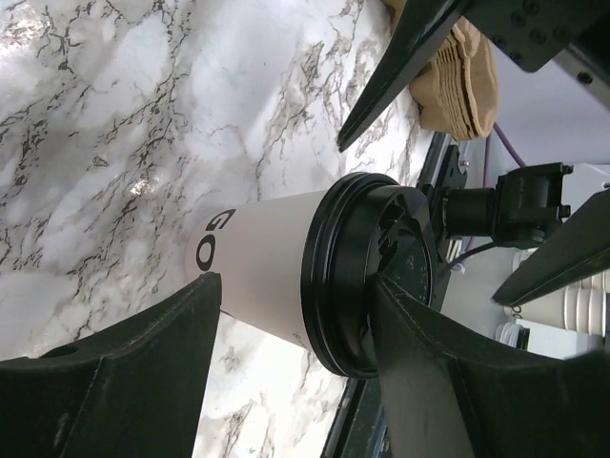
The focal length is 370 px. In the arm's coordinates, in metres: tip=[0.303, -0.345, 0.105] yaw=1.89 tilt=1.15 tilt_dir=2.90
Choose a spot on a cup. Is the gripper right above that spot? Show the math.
Cup: at (297, 260)
Where the gripper would land: (291, 280)
Offset right in the image ≈ -0.004 m
Offset up in the image ≈ 0.009 m
Image right, in the arm's axes = (cos(yaw), sin(yaw)) = (cos(1.89), sin(1.89)) = (-0.314, 0.949)
Image up, in the arm's axes = (-sin(yaw), cos(yaw)) = (-0.949, -0.314)
Move = offset right × image right + offset up × image up = -0.004 × (-0.314, 0.949) + 0.009 × (-0.949, -0.314) = (-0.007, -0.007) m
New position = tip + move = (0.303, -0.345) + (-0.007, -0.007) = (0.296, -0.352) m
Distance to move = √((-0.007)² + (-0.007)²) = 0.010 m
Lined up (within 0.02 m)? 0.010 < 0.02, so yes
